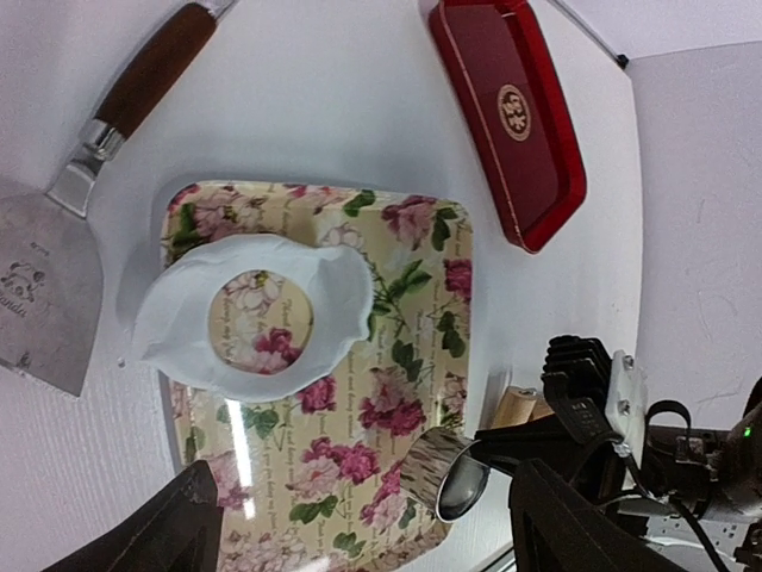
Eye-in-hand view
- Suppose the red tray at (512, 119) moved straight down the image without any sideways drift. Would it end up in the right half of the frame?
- Yes.
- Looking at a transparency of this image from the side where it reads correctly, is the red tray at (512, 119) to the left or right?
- Right.
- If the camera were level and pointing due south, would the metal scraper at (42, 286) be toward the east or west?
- East.
